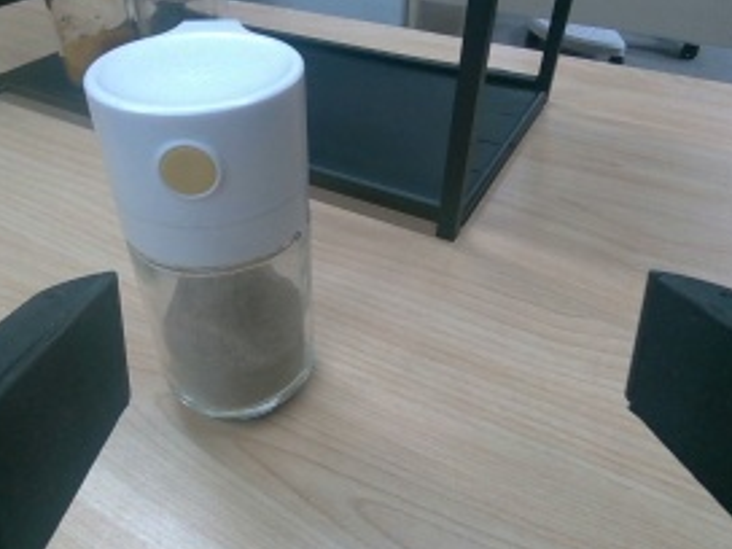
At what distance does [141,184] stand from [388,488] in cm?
13.6

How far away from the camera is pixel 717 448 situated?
86 mm

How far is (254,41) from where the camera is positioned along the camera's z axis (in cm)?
17.4

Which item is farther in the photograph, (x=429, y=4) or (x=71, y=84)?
(x=429, y=4)

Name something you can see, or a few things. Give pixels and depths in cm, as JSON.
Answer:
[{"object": "shaker", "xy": [211, 213], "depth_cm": 16.2}]

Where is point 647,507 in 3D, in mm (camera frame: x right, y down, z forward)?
(99, 82, 215)

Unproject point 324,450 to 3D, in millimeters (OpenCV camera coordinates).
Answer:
(-16, 67, 225)

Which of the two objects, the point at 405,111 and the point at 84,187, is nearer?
the point at 84,187

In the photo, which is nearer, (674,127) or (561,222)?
(561,222)

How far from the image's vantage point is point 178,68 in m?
0.16

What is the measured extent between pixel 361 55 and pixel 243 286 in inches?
15.03

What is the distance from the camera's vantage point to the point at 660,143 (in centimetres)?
42.5

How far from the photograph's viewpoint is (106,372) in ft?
0.27

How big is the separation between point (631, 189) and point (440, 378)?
8.10 inches

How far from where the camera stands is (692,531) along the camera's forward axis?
20.9 cm

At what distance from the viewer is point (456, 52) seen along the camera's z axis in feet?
1.81

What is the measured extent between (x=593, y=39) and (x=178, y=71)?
2.25m

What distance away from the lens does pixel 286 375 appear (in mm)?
223
